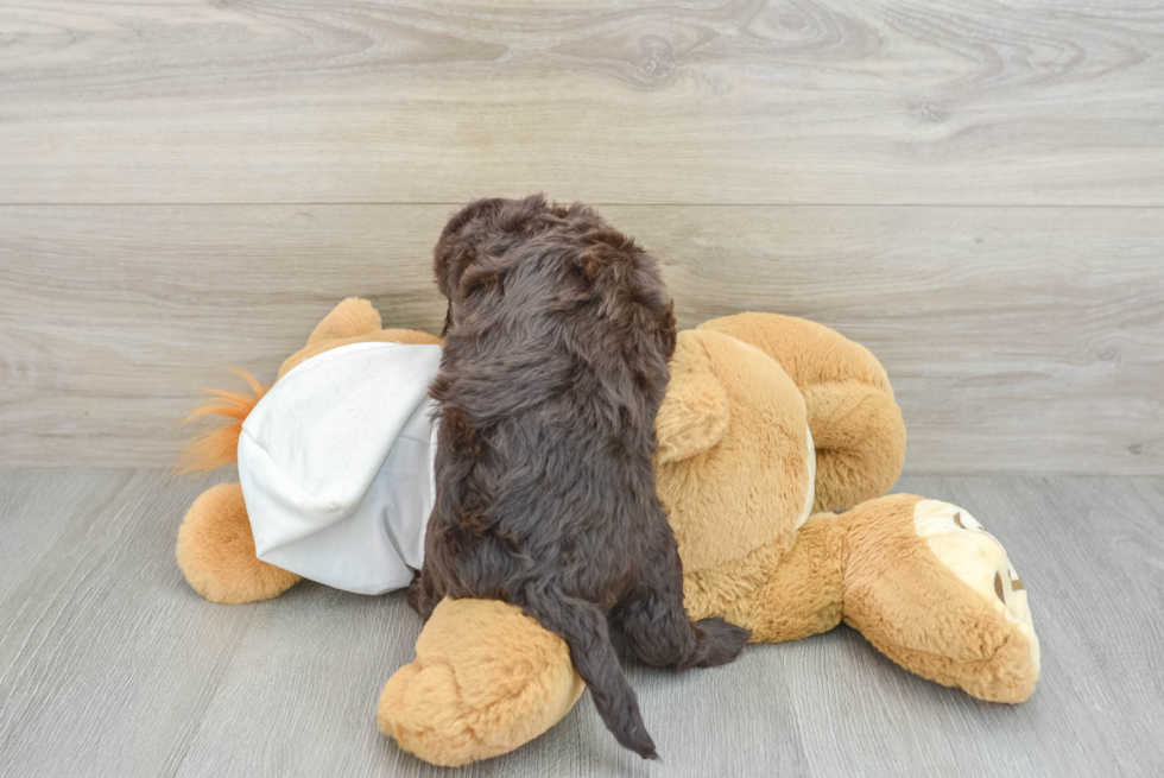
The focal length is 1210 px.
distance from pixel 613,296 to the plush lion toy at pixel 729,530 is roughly 7 inches
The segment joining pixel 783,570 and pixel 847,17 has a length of 16 inches.
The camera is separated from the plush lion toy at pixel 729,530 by 31 inches.
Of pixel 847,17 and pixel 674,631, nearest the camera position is pixel 674,631.
